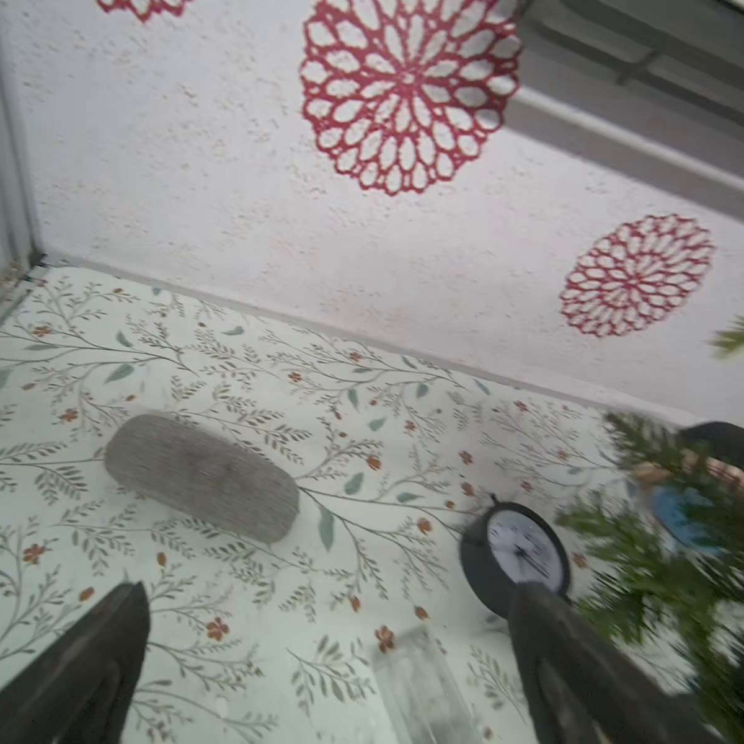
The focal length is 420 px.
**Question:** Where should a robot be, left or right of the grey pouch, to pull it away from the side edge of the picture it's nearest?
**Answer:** Right

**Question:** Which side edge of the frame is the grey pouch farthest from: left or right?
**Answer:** Right

